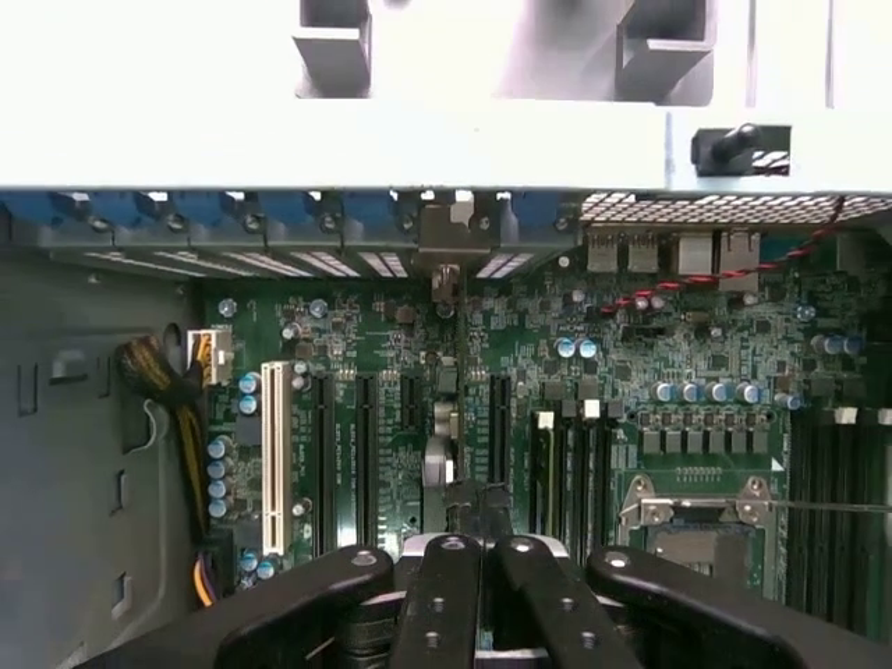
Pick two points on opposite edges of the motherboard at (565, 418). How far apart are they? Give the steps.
Physical size ≈ 29.8 cm
Edge pixels: (210, 407), (843, 427)
Size in pixels = sqrt((843 - 210)^2 + (427 - 407)^2) = 633 px
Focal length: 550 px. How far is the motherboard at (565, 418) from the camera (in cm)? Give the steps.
Depth = focal length * physical size / size in pixels = 550 * 29.8 / 633 = 25.9 cm
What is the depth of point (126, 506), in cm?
20.1
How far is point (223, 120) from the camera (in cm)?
10.2
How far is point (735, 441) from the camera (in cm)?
25.2
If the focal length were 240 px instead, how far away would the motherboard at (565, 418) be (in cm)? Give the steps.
Depth = focal length * physical size / size in pixels = 240 * 29.8 / 633 = 11.3 cm
